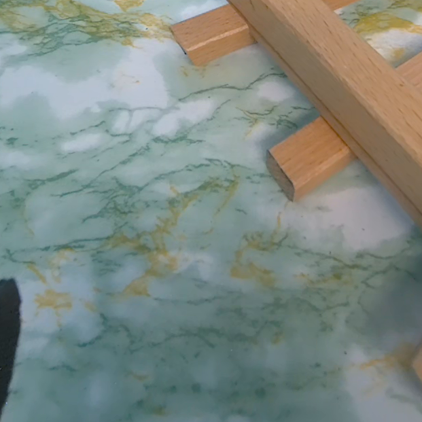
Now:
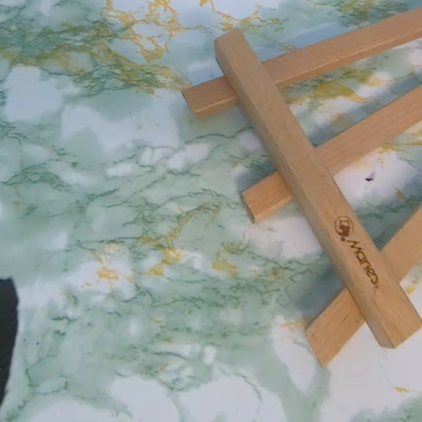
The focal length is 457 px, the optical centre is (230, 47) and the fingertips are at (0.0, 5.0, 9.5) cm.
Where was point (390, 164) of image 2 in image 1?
out of view
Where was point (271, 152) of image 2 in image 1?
[312, 86]
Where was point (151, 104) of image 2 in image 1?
[129, 57]
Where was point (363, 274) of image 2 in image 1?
out of view
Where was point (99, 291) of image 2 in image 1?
[38, 330]
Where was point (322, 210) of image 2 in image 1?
[411, 134]
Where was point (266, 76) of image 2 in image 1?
out of view
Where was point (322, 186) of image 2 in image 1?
[404, 100]
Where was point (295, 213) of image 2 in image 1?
[358, 181]
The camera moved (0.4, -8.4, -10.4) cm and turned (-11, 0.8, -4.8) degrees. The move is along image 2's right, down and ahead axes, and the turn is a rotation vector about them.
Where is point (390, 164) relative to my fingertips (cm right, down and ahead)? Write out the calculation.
In image 1: out of view, so can't triangulate
Depth by eye ≈ 32.5 cm
Right of the camera ≈ 11.4 cm
Down from the camera ≈ 7.8 cm
From the fingertips = (right, down, depth) - fingertips = (11.4, 7.8, 32.5) - (0.0, 5.0, 9.5) = (11.4, 2.8, 23.0) cm
Between the fingers? no
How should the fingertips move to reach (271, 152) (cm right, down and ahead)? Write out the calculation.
In image 1: (312, 86)
Lens distortion: small
Corrected for the turn = (312, 86) rotated by (11, -0.8, 4.8) degrees = (306, 5)
Shift in y = 5 - 152 = -147 px
Pixels from centre = 5 - 47 = -42 px
Depth = (focal length * move down - pixels from centre * move ahead) / shift = (457 * (-8.4) - (-42) * (-10.4)) / (-147) = (-3838.8 - 436.8) / (-147) = -4275.6 / (-147) = 29.1 cm
Right of the camera ≈ 2.6 cm
Down from the camera ≈ 6.3 cm
From the fingertips = (right, down, depth) - fingertips = (2.6, 6.3, 29.1) - (0.0, 5.0, 9.5) = (2.6, 1.3, 19.6) cm
Between the fingers? no
